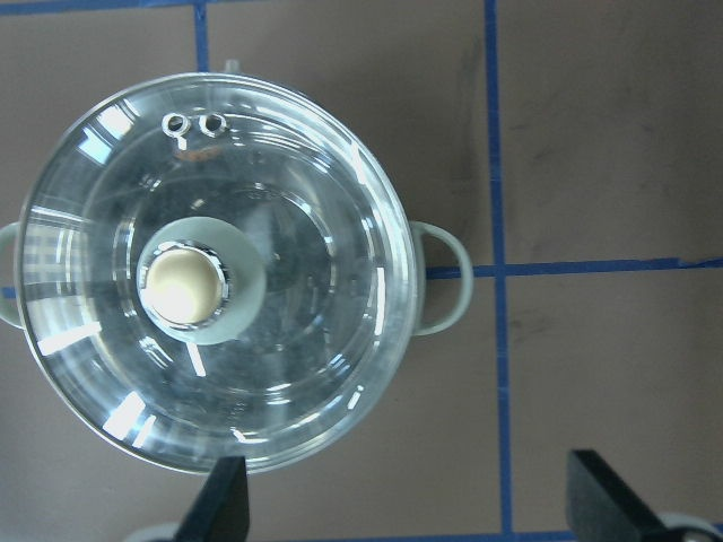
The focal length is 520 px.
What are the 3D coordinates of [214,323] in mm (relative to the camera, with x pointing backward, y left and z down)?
(-264, 78, 28)

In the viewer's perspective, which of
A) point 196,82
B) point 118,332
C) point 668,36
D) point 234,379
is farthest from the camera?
point 668,36

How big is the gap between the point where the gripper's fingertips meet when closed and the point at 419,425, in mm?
307

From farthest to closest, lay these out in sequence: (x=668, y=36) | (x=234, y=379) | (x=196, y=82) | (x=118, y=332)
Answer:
(x=668, y=36) > (x=234, y=379) > (x=118, y=332) > (x=196, y=82)

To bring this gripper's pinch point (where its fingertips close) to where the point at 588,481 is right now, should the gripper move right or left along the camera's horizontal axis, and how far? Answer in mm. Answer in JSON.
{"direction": "right", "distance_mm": 44}

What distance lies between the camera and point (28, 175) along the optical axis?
44.2 centimetres

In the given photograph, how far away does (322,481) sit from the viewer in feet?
1.508

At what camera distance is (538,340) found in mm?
449

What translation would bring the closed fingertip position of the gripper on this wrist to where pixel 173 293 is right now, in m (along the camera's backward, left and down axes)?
(-0.092, 0.105, -0.048)

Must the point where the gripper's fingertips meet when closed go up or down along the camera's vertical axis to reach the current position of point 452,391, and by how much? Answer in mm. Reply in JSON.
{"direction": "down", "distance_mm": 47}

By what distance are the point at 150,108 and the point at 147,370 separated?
0.172 meters

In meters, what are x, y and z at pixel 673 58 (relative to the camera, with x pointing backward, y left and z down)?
(-0.430, -0.253, -0.173)

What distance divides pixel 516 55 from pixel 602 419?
318 mm

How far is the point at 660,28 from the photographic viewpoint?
0.428 metres

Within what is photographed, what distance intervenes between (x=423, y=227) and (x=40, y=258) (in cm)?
23.4

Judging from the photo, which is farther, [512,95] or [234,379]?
[512,95]

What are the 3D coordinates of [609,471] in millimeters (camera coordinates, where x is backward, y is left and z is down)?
(-130, -60, 51)

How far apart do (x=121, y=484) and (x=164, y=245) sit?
0.313m

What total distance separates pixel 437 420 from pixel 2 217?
413 mm

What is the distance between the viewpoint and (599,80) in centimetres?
43.2

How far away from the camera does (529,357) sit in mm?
450

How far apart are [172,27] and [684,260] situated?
1.547 feet

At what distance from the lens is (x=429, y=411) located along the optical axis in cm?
45.4

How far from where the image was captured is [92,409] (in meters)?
0.322

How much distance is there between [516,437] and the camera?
45.5cm

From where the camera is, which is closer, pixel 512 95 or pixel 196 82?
pixel 196 82

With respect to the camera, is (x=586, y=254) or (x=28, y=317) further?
(x=586, y=254)
